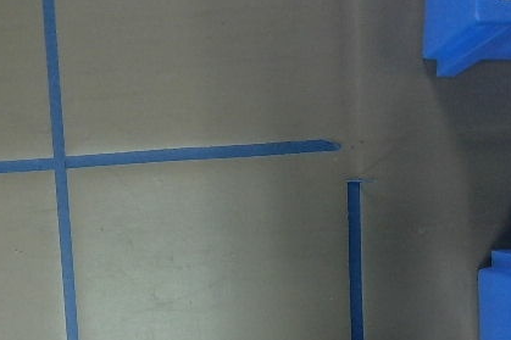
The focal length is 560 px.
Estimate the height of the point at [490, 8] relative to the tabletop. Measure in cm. 12
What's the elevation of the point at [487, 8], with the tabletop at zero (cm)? 12
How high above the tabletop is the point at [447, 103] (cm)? 0
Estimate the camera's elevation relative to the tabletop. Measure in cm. 46
